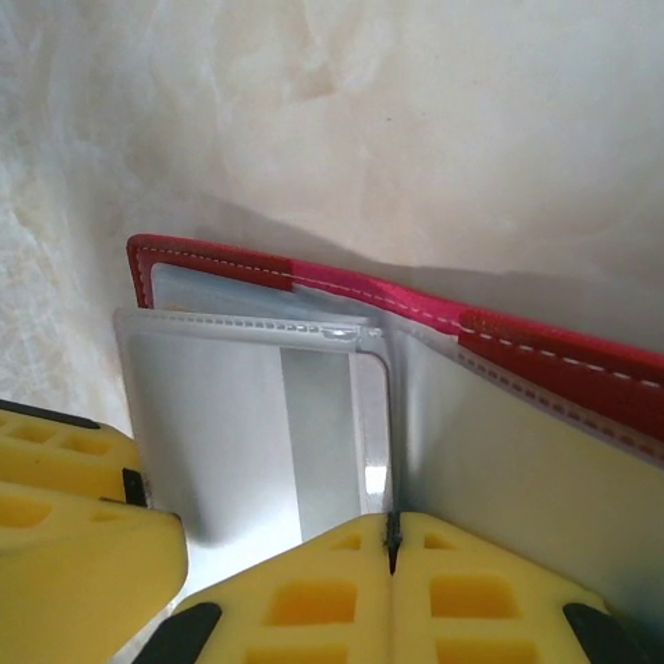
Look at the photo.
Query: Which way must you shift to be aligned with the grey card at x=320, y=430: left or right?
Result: left
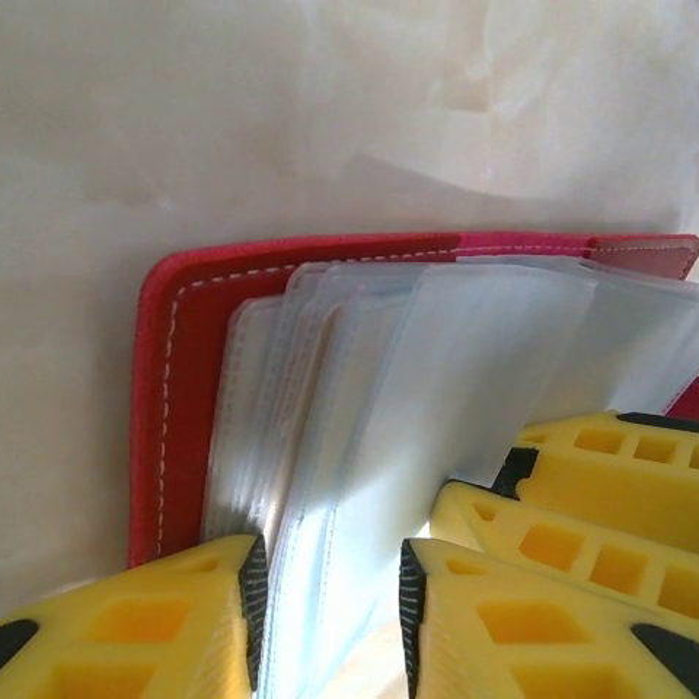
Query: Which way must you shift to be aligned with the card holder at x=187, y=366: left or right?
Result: left
